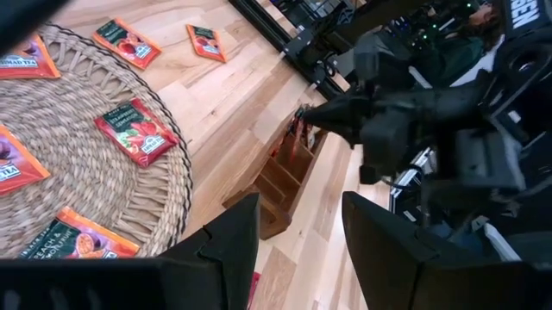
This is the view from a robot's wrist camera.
What is the current distance between the fingertips and the red tea sachet located at (131, 125)? Tell me briefly. Close to 29.0 centimeters.
What is the current distance between the fingertips and the orange tea sachet located at (28, 64)? Tell me briefly. Close to 34.6 centimeters.
